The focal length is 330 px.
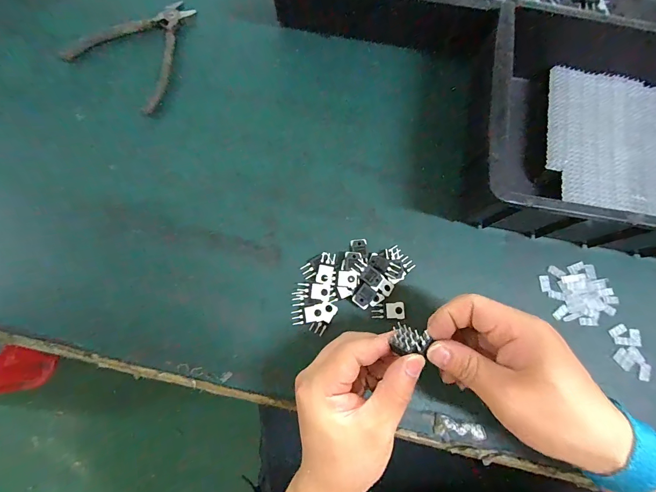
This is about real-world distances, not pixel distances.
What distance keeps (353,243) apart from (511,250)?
159mm

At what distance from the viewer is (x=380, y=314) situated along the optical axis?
0.314m

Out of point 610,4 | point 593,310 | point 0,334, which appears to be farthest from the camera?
point 610,4

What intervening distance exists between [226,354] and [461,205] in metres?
0.273

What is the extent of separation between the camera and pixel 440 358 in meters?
0.240

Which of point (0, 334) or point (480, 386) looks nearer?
point (480, 386)

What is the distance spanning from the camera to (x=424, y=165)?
0.352 m

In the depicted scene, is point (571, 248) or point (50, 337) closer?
point (50, 337)

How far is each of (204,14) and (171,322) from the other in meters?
0.353

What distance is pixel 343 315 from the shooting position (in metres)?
0.313

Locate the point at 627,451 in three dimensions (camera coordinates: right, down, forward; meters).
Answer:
(0.175, 0.121, 0.203)

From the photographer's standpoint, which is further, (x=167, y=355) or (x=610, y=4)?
(x=610, y=4)

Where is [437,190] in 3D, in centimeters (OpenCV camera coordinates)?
(11.4, -5.8, 34.8)

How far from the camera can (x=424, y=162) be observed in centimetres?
35.2

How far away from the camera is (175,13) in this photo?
37.0 centimetres

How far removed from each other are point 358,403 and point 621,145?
36.1 centimetres

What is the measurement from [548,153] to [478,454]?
0.294 metres

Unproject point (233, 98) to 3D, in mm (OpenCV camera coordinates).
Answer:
(-106, -165, 361)

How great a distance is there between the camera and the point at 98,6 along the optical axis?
0.376 m

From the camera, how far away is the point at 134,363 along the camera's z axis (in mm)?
293

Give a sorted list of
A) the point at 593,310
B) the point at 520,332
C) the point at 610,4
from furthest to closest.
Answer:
the point at 610,4, the point at 593,310, the point at 520,332

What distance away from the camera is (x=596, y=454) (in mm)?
202

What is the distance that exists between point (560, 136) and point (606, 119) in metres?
0.056
